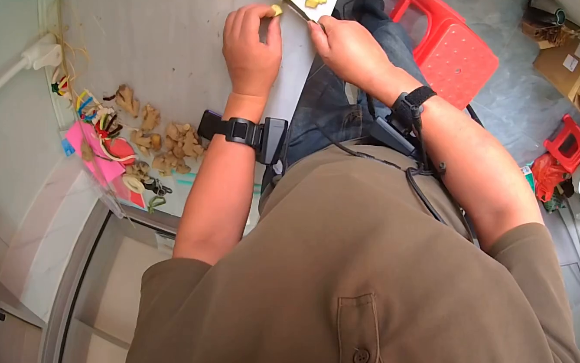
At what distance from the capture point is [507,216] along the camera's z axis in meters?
0.218

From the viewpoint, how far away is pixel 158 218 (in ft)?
2.833

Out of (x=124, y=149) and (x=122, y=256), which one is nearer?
(x=124, y=149)

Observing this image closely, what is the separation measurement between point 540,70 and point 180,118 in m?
1.949

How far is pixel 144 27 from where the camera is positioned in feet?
1.247

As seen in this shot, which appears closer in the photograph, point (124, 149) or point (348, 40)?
point (348, 40)

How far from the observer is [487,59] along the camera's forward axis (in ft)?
2.097

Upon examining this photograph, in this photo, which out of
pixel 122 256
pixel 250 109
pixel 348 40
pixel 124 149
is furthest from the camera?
pixel 122 256

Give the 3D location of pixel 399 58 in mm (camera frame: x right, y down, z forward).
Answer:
(261, -290, 551)

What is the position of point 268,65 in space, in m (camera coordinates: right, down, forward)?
(-0.032, -0.163, 0.352)

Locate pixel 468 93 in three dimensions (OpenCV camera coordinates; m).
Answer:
(0.639, -0.299, 0.763)

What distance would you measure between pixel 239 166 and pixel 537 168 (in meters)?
2.634

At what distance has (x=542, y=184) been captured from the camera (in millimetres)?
1618

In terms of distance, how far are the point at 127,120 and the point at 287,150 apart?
39.6cm

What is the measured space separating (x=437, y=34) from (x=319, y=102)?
0.467m

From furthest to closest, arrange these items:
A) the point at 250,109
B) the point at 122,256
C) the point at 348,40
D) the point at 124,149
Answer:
1. the point at 122,256
2. the point at 124,149
3. the point at 250,109
4. the point at 348,40

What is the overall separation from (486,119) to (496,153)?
61.40 inches

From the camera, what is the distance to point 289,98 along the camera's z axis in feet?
1.543

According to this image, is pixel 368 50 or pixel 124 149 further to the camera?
pixel 124 149

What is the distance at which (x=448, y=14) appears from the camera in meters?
0.619

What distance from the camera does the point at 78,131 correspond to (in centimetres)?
56.0

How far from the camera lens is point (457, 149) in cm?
25.8

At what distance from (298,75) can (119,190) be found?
72.9 cm
